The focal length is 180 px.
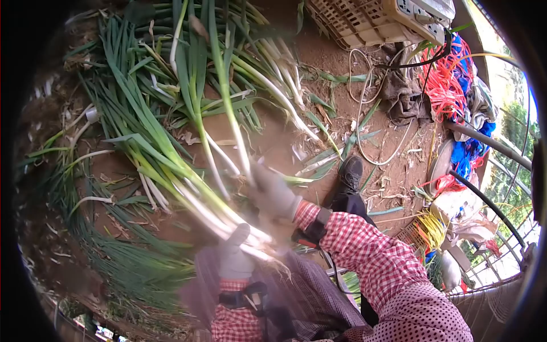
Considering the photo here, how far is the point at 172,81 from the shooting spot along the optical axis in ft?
1.167

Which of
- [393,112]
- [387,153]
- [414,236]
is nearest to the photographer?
[393,112]

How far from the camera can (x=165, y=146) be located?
28.8cm

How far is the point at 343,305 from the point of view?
0.319 m

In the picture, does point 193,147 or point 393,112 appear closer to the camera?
point 193,147

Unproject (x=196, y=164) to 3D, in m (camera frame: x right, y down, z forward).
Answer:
(-0.272, -0.056, 0.530)

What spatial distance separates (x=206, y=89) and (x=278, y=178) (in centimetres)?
33.8

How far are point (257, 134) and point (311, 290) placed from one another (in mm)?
467

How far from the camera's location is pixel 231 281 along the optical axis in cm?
28.4

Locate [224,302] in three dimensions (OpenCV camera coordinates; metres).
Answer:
(-0.105, 0.231, 0.266)

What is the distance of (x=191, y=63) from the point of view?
0.330 meters

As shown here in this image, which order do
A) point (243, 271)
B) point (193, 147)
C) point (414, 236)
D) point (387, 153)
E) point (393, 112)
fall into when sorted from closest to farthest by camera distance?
point (243, 271) < point (193, 147) < point (393, 112) < point (387, 153) < point (414, 236)

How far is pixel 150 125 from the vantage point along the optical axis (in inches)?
11.00

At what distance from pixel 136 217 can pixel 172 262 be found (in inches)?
12.76

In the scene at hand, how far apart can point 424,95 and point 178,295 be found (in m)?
1.722

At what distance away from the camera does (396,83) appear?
472 millimetres

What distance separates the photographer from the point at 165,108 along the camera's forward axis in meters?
0.391

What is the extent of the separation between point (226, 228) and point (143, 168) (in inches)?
9.30

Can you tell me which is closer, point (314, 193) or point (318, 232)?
point (318, 232)

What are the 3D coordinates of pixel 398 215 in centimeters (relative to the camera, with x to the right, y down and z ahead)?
(77.0, 22.0, 93.5)

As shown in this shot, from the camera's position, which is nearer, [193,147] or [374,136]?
[193,147]

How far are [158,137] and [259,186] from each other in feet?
0.781

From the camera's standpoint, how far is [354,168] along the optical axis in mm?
612
